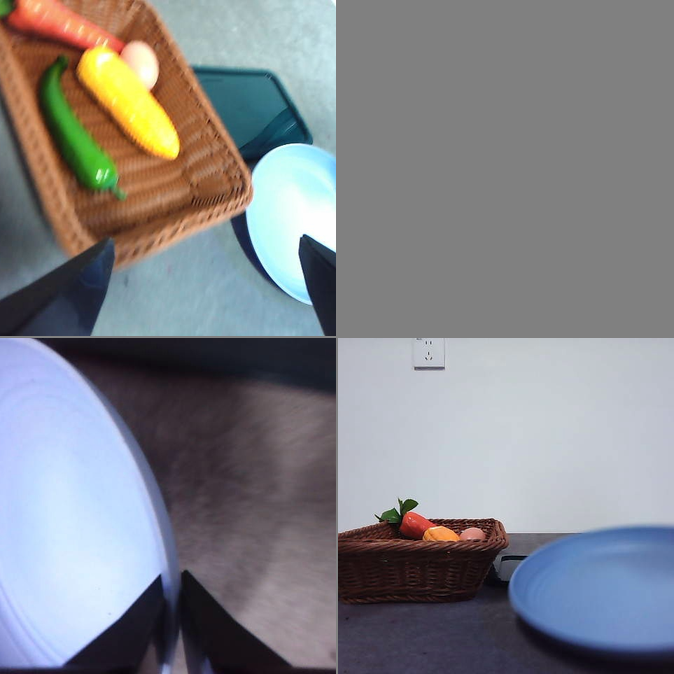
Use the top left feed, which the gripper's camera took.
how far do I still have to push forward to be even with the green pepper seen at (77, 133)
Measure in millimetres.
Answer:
Roughly 173 millimetres
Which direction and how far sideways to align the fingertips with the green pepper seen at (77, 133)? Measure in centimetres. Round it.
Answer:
12 centimetres to the left
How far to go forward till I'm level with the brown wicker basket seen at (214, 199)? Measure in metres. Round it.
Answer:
Roughly 0.20 metres
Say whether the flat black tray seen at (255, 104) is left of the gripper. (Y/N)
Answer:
N
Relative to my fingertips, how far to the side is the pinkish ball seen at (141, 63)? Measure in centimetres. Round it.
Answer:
8 centimetres to the left
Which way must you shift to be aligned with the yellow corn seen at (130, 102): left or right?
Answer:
Left
